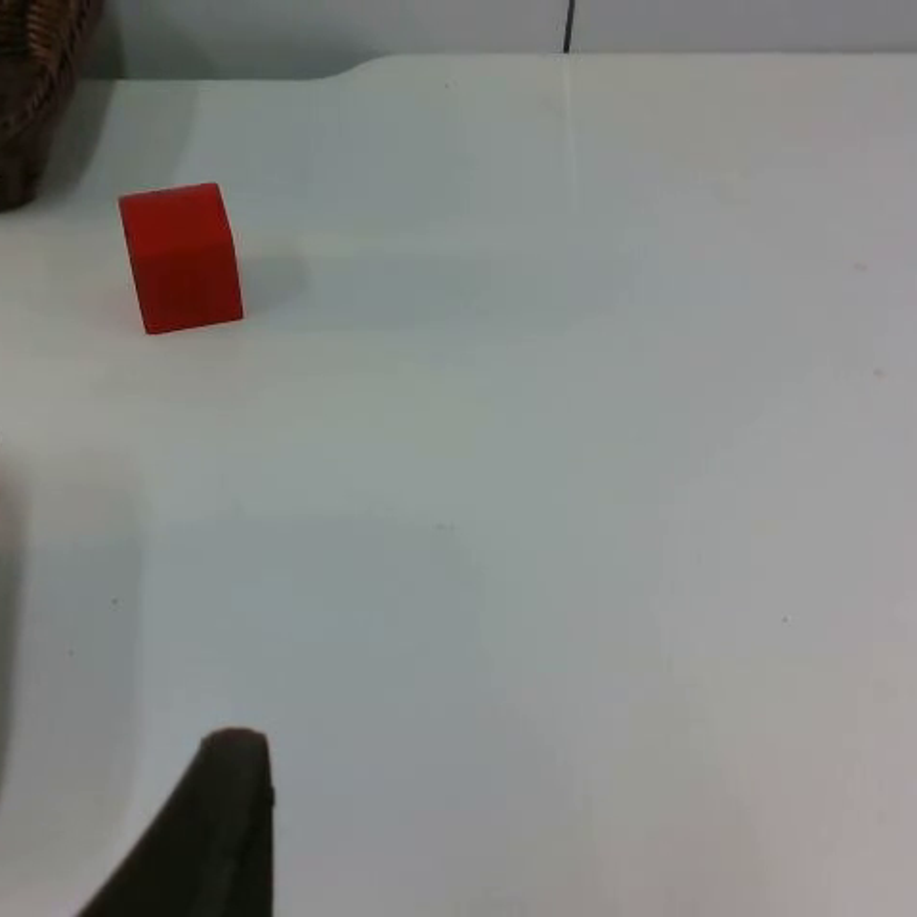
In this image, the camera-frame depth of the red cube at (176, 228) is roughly 53.7 centimetres.
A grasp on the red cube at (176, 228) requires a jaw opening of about 4.7 centimetres.
